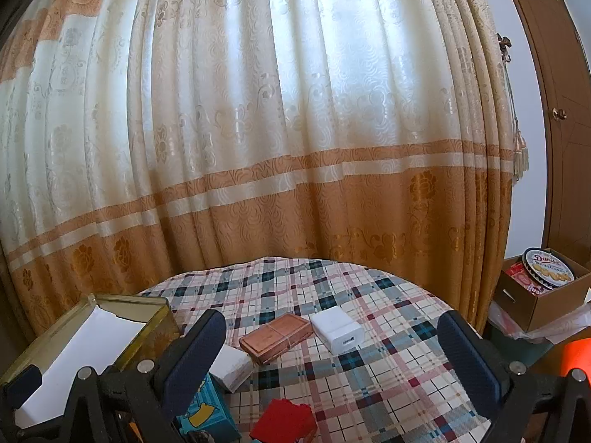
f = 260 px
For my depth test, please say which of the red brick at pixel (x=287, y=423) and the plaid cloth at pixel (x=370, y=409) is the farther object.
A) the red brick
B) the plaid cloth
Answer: B)
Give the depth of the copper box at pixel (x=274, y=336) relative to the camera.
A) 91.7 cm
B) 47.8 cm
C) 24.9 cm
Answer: C)
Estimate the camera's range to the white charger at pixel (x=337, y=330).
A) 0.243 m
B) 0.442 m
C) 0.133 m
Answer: A)
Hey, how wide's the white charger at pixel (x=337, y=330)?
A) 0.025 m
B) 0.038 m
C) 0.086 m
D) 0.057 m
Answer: B)
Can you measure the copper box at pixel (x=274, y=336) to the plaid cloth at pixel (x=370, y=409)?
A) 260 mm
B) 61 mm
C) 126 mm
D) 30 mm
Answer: C)
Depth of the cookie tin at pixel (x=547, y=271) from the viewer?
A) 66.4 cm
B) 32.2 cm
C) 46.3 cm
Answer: A)
